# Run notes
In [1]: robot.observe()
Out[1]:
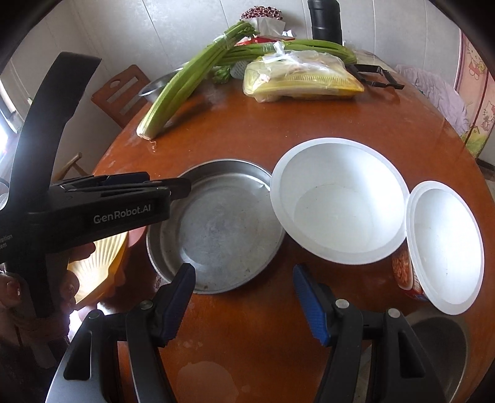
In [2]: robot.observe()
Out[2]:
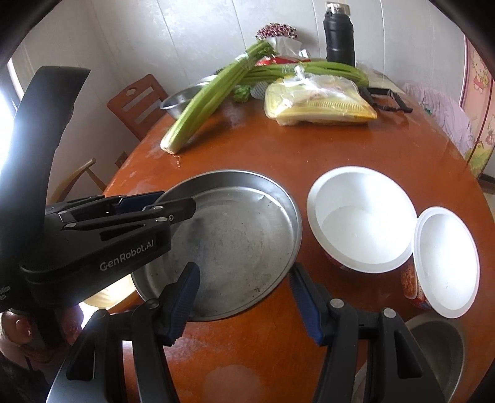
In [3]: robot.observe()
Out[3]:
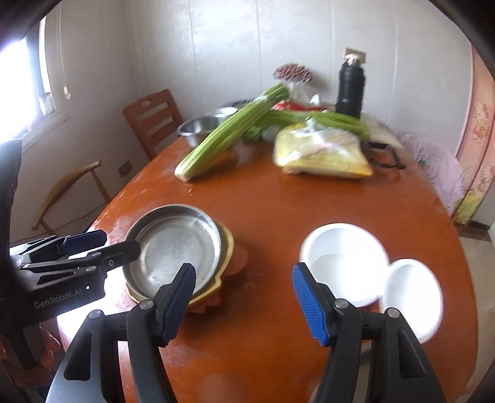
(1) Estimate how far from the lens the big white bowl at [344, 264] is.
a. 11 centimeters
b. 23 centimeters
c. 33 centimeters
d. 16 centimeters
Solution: b.
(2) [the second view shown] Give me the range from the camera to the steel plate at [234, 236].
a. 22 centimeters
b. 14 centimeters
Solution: b.
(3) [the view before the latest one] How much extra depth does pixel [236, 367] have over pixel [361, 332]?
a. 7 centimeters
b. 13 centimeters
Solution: a.
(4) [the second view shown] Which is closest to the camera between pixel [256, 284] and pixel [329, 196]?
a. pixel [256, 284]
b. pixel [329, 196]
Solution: a.
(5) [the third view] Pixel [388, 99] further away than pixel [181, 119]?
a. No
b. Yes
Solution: a.
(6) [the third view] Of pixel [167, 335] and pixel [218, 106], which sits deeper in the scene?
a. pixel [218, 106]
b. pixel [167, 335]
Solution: a.
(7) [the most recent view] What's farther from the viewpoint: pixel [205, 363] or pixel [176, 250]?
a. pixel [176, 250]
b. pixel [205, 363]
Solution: a.
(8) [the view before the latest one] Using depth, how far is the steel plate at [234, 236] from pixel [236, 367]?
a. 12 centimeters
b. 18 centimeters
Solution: a.
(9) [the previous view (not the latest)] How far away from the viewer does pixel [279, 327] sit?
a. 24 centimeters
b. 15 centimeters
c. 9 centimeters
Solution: b.
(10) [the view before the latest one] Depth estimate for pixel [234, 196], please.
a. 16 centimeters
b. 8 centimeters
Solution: a.
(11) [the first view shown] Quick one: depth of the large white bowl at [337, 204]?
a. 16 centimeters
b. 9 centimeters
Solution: a.
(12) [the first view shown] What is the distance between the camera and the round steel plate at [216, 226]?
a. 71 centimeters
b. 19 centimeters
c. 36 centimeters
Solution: b.
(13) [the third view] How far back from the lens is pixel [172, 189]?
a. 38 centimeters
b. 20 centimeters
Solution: a.
